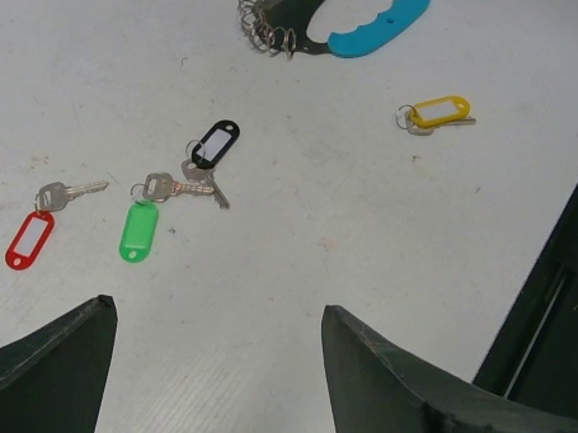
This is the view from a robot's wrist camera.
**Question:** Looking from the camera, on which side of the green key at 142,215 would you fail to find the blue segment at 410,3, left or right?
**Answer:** left

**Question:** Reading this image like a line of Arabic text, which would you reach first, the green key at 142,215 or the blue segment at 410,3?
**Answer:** the blue segment

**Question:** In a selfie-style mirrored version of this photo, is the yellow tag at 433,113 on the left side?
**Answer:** yes

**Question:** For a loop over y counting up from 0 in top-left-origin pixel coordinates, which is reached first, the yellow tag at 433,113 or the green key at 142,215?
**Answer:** the yellow tag

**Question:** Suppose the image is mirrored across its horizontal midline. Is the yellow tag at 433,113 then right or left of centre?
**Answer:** right

